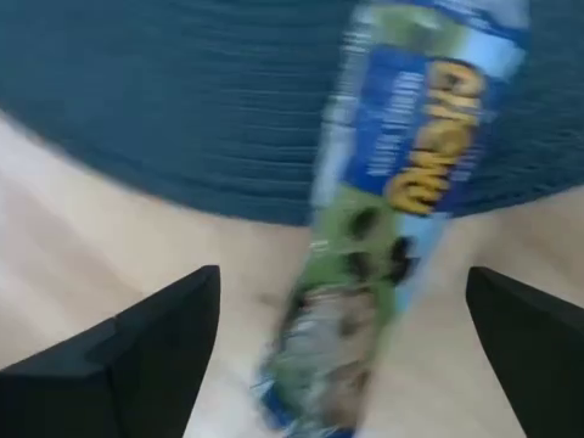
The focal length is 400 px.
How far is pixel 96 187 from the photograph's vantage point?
14.8cm

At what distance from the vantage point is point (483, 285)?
9.3 centimetres

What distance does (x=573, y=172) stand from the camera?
95mm

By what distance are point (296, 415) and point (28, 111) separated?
5.53 inches

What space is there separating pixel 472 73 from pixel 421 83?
1.1 cm

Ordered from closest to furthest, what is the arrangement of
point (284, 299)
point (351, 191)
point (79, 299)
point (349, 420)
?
1. point (351, 191)
2. point (349, 420)
3. point (284, 299)
4. point (79, 299)

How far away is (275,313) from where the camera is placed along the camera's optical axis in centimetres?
13.3

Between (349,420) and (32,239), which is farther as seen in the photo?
(32,239)

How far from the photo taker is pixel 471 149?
8.2cm

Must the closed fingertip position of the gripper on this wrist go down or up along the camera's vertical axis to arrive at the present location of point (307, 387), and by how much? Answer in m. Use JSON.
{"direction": "down", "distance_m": 0.029}

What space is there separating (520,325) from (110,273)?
0.138 metres

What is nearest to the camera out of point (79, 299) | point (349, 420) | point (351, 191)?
point (351, 191)

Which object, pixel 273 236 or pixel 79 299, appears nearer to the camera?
pixel 273 236

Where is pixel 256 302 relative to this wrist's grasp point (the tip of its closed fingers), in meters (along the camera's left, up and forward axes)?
(0.030, -0.010, 0.027)

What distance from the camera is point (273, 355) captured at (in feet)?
0.376

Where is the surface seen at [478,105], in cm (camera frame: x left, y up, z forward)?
(-3.9, 2.4, 8.0)

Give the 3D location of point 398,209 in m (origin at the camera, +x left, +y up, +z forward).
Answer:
(-0.024, 0.002, 0.086)

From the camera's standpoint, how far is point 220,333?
142 mm

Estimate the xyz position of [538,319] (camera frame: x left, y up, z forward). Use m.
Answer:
(-0.048, -0.020, 0.074)

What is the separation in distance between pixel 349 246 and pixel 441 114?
0.115 ft

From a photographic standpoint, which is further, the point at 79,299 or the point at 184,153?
the point at 79,299

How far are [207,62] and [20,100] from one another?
7.8 cm

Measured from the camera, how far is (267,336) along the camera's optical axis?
0.136 meters

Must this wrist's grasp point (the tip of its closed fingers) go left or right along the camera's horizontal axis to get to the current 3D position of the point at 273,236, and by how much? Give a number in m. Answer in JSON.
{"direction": "left", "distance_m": 0.023}

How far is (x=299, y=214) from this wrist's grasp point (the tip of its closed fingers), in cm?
2.7

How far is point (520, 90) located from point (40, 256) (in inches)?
7.01

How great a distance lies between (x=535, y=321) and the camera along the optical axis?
7.5cm
